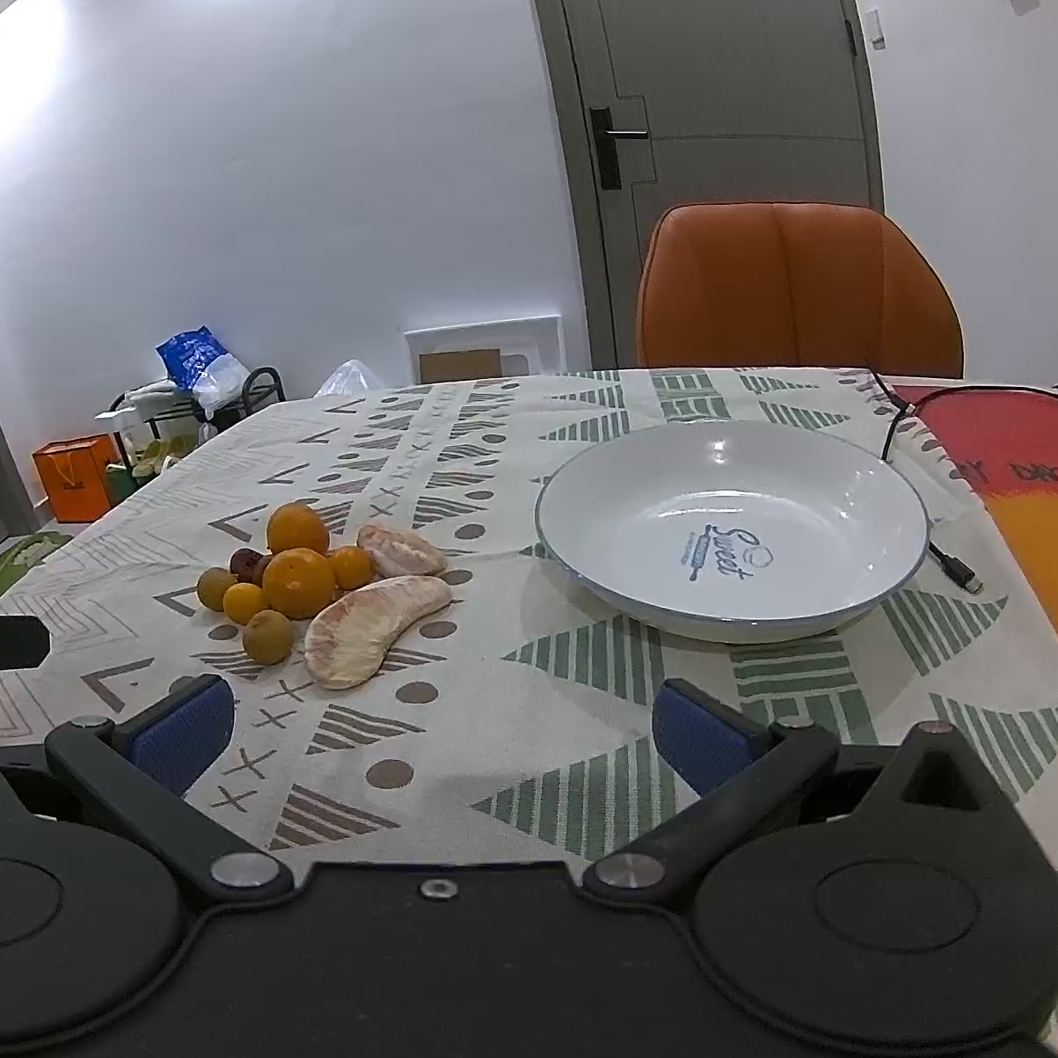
If the image were mirrored left to right before planning, on which side, right or left, would the orange at column 296, row 576 appear? right
To look directly at the orange at column 296, row 576, should a person facing the camera head-on turn left or right? right
